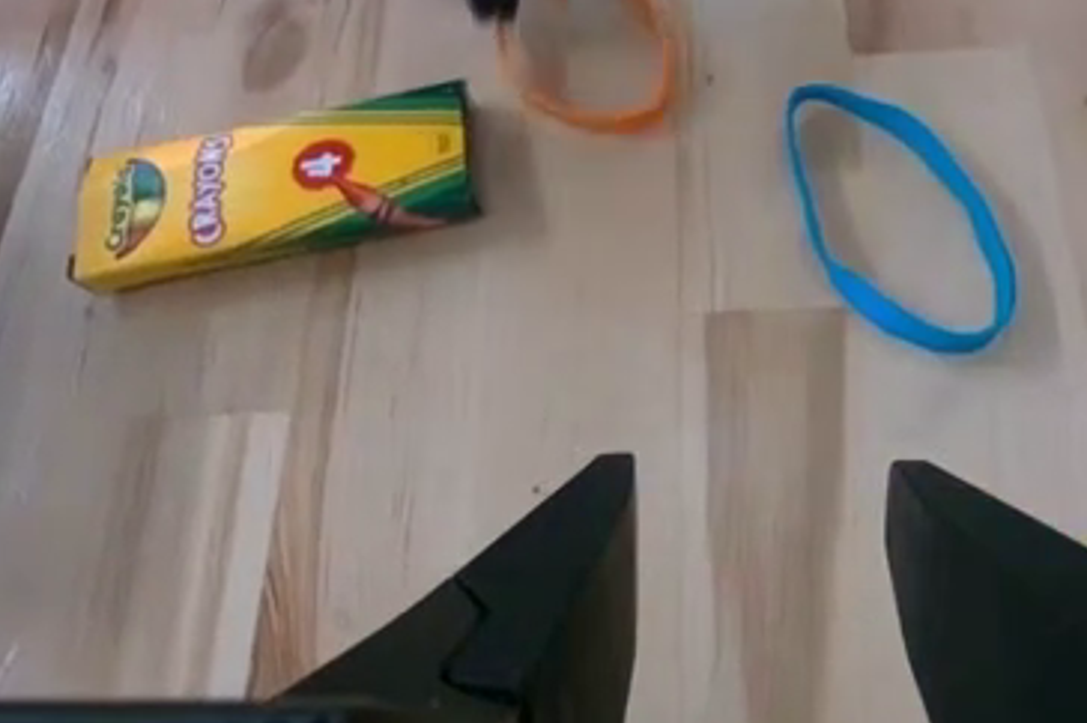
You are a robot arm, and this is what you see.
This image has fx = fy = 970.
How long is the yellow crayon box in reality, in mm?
96 mm
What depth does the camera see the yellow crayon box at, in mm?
230 mm
